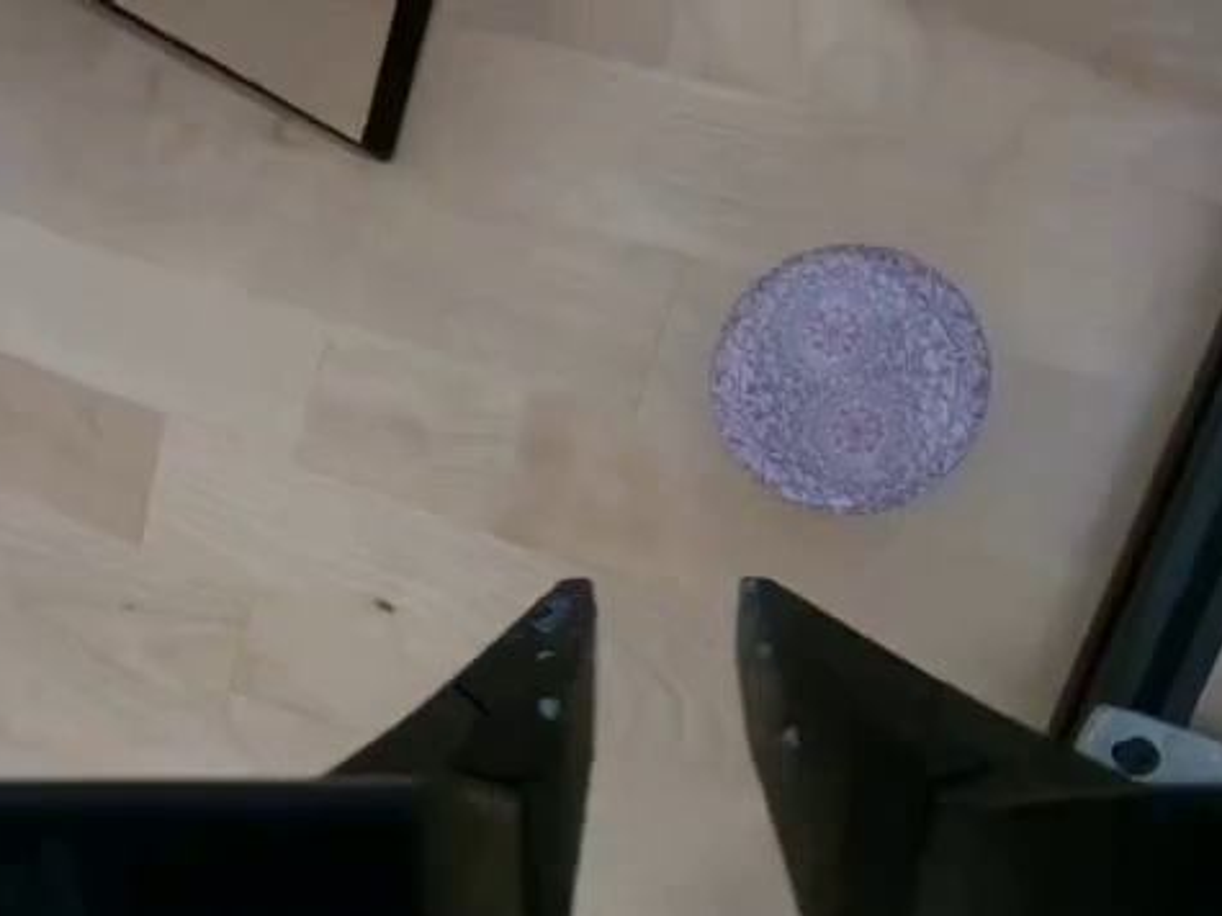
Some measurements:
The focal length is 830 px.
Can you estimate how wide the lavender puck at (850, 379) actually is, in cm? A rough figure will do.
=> 6
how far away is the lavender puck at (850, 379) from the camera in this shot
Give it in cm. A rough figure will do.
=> 19
